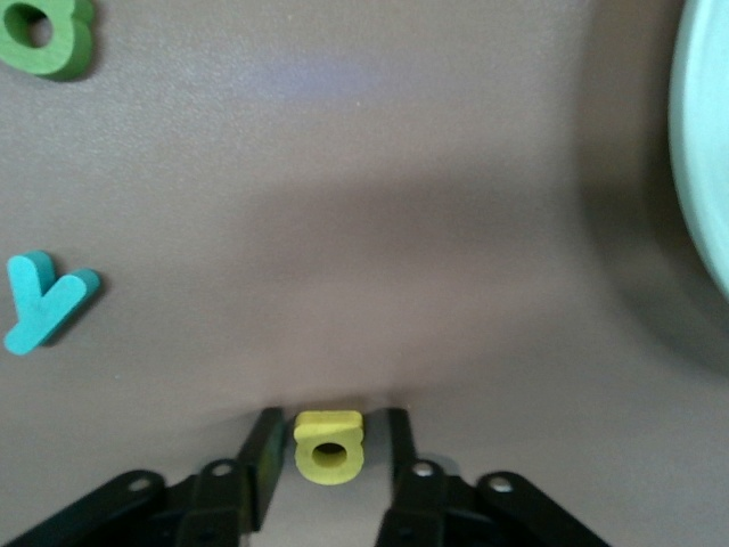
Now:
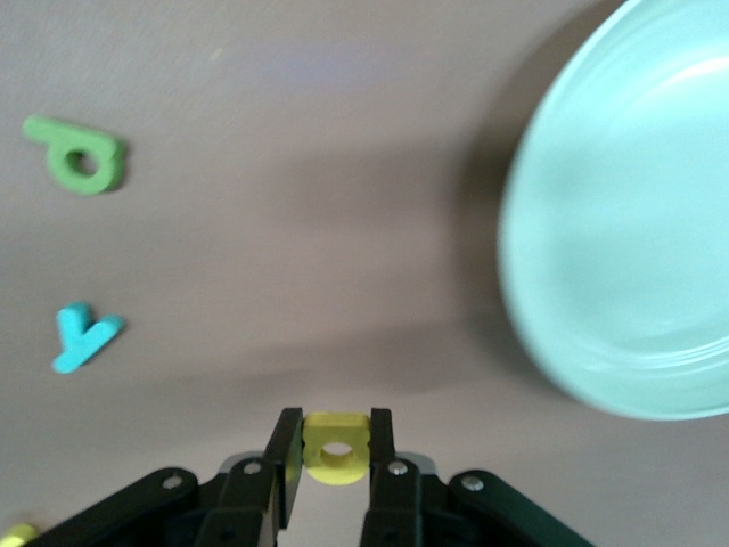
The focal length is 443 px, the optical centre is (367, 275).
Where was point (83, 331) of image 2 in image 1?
[44, 291]
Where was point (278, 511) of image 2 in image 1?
on the gripper
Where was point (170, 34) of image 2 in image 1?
out of view
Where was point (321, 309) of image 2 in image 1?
[379, 256]
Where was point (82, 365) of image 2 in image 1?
[43, 343]
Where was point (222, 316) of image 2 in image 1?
[237, 269]
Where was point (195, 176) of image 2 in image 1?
[195, 52]
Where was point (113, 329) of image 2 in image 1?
[85, 291]
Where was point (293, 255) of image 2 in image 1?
[337, 173]
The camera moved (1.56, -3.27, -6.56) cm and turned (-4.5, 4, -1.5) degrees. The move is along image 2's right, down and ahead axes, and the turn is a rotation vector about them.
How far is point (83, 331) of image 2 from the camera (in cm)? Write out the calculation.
In image 1: (44, 291)
Lens distortion: small
Corrected for the turn = (44, 291) rotated by (4.5, -4, 1.5) degrees = (-6, 247)
Shift in x = -6 − 83 = -89 px
Pixels from centre = -6 − 367 = -373 px
Depth = (focal length × move right − pixels from centre × move ahead) ÷ shift = (443 × 1.56 − (-373) × (-6.56)) ÷ (-89) = (691.08 − 2446.88) ÷ (-89) = -1755.8 ÷ (-89) = 19.7 cm
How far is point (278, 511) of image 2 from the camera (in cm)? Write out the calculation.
In image 1: it moves with the camera, so can't triangulate
Estimated depth ≈ 12.4 cm
